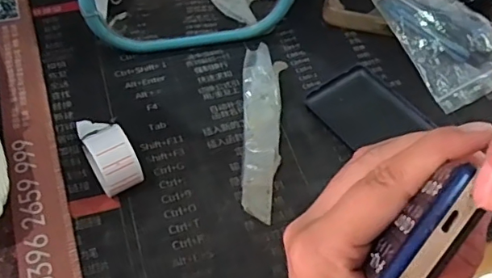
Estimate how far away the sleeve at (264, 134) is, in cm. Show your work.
Endpoints: (267, 45), (254, 217)
True span ≈ 11.3 cm
Span in pixels = √((267 - 254)² + (217 - 45)²) = 172 px
Focal length ≈ 520 px
Depth = focal length · true span / span in pixels = 520 · 11.3 / 172 = 34.2 cm
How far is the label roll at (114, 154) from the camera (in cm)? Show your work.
Endpoints: (82, 120), (119, 193)
True span ≈ 4.9 cm
Span in pixels = √((119 - 82)² + (193 - 120)²) = 82 px
Depth = focal length · true span / span in pixels = 520 · 4.9 / 82 = 31.1 cm
